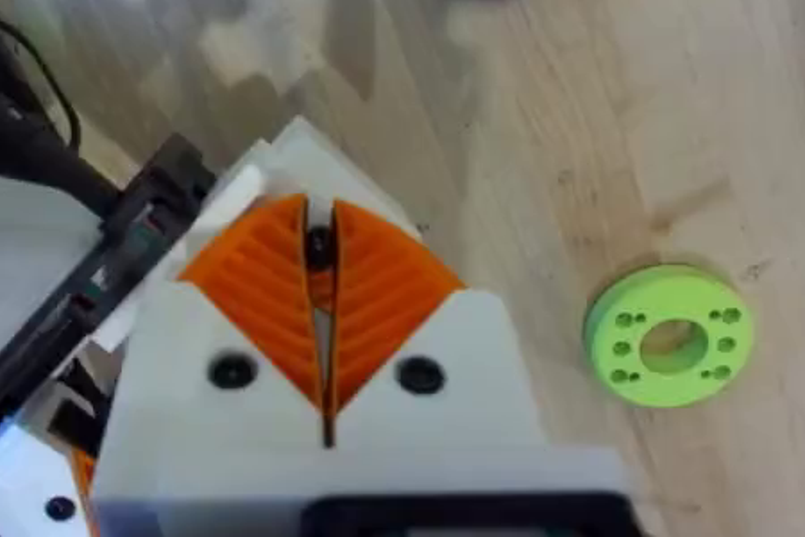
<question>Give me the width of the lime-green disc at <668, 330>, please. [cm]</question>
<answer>9.1cm.</answer>
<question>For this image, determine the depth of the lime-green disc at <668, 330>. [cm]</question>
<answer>39.0cm.</answer>
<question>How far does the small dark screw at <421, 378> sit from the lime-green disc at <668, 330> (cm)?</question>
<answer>31.8cm.</answer>
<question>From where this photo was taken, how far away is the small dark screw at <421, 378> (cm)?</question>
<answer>13.8cm.</answer>
